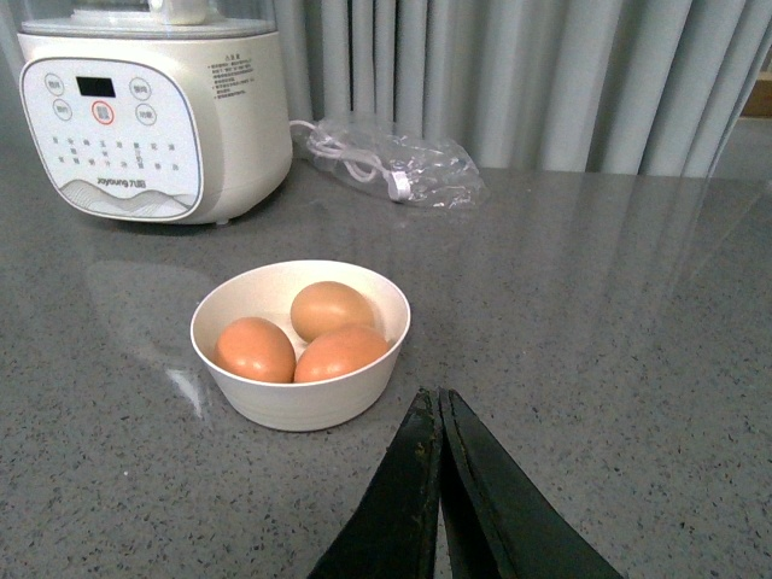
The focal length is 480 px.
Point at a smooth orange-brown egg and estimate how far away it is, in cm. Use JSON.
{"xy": [253, 349], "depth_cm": 24.4}
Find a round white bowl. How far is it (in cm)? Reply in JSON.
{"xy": [263, 292], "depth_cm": 30.4}
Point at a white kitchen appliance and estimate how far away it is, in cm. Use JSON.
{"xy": [153, 99], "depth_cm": 37.1}
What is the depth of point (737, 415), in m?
0.27
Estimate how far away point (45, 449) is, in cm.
24.0
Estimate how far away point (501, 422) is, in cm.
26.4
